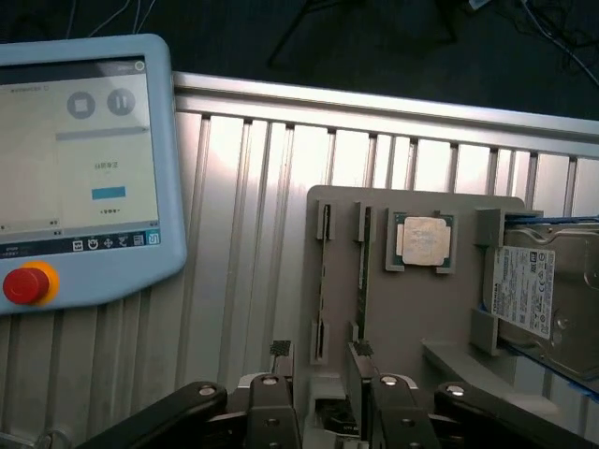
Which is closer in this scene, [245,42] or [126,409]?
[126,409]

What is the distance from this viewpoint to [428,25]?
120.2 cm

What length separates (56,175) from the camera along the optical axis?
1.027 feet

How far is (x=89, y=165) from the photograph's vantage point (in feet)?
1.03

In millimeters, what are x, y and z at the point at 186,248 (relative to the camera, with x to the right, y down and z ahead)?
(-96, 17, 317)

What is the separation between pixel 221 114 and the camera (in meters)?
0.35

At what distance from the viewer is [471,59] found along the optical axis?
1.21 meters

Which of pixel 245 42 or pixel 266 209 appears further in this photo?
pixel 245 42

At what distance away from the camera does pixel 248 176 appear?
0.35m

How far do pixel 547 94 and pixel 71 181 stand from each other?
4.680 feet

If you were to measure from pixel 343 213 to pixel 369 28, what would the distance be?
3.549 feet

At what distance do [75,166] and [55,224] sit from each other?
2.09 inches

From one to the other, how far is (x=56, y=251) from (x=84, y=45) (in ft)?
0.59

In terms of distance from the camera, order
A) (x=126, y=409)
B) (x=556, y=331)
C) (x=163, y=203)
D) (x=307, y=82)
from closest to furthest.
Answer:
(x=556, y=331)
(x=163, y=203)
(x=126, y=409)
(x=307, y=82)

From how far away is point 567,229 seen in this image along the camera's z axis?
9.65 inches

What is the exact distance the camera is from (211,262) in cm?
34.5

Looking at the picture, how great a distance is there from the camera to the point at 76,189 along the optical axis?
0.31m

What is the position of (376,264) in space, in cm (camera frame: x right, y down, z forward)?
(7.3, 3.3, 34.4)

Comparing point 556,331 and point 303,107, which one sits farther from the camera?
point 303,107

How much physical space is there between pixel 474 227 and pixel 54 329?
0.41m

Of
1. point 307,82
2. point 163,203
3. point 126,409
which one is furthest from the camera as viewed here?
point 307,82

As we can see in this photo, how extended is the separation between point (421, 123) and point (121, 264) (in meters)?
0.30

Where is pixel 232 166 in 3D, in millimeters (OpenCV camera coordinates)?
(-62, -58, 347)
